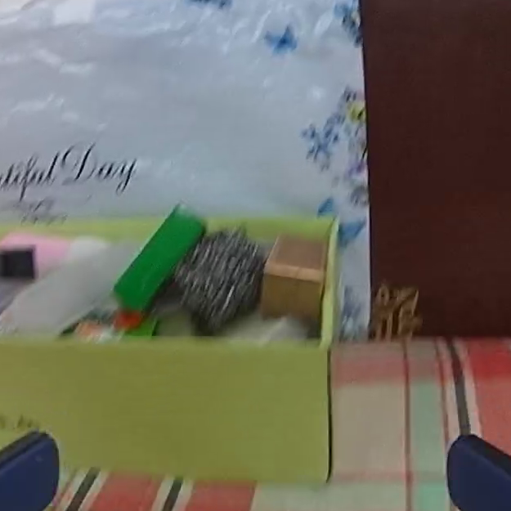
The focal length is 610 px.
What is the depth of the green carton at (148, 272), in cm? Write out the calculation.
Physical size ~ 6.4 cm
Opposite edges: (121, 308), (194, 214)
Size in the image = sqrt((194 - 121)**2 + (308 - 214)**2) = 119 px
Distance = focal length * physical size / size in the image = 610 * 6.4 / 119 = 32.8 cm
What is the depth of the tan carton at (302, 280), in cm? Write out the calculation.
Physical size ~ 3.2 cm
Opposite edges: (264, 273), (324, 284)
Size in the image = sqrt((324 - 264)**2 + (284 - 273)**2) = 61 px
Distance = focal length * physical size / size in the image = 610 * 3.2 / 61 = 32.0 cm
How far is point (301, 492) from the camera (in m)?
0.300
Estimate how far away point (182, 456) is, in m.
0.303
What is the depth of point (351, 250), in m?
0.411
